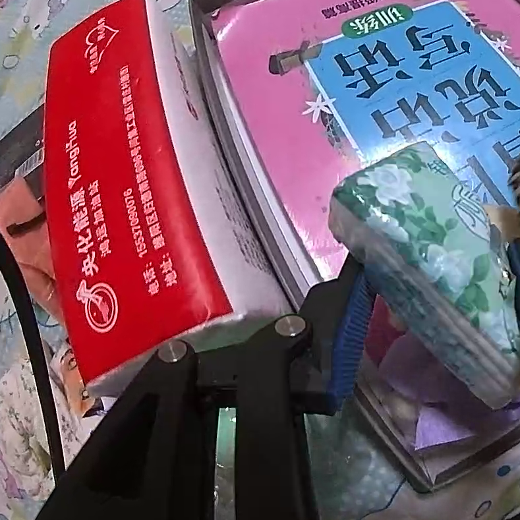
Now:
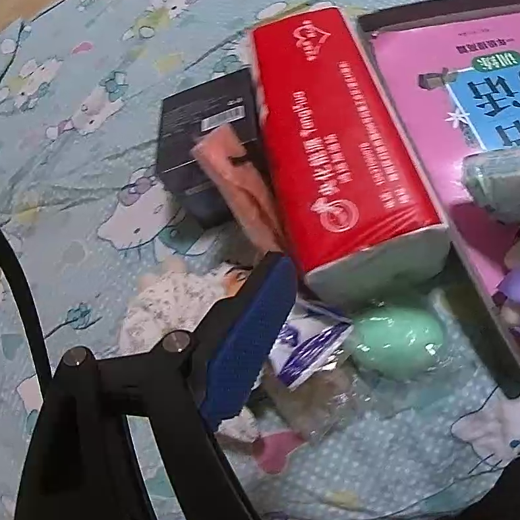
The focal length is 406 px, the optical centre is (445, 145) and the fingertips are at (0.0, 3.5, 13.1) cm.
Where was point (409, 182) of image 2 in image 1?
[189, 246]
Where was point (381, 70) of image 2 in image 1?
[222, 59]
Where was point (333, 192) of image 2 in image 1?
[94, 271]
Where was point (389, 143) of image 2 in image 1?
[165, 183]
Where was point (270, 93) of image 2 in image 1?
[49, 127]
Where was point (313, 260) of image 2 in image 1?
[86, 369]
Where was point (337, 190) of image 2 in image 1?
[97, 268]
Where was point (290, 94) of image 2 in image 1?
[65, 127]
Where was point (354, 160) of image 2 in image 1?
[118, 218]
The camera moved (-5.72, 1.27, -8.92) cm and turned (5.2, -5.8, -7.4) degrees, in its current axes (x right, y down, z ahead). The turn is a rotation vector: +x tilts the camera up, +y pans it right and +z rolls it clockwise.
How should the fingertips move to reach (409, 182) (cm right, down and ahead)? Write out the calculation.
In image 1: (189, 246)
Lens distortion: too large to triangulate
Depth ≈ 19.5 cm
Right of the camera = (x - centre x) · depth / focal length = (409 - 445) · 19.5 / 406 = -1.7 cm
Down from the camera = (y - centre y) · depth / focal length = (182 - 145) · 19.5 / 406 = 1.8 cm
Offset = (right, down, depth) - fingertips = (-1.7, 1.8, 19.5) - (0.0, 3.5, 13.1) = (-1.7, -1.7, 6.4) cm
Between the fingers? no
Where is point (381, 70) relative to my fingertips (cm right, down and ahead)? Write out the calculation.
In image 1: (222, 59)
Lens distortion: too large to triangulate
Depth ≈ 33.4 cm
Right of the camera = (x - centre x) · depth / focal length = (381 - 445) · 33.4 / 406 = -5.3 cm
Down from the camera = (y - centre y) · depth / focal length = (70 - 145) · 33.4 / 406 = -6.2 cm
Offset = (right, down, depth) - fingertips = (-5.3, -6.2, 33.4) - (0.0, 3.5, 13.1) = (-5.3, -9.7, 20.3) cm
Between the fingers? no
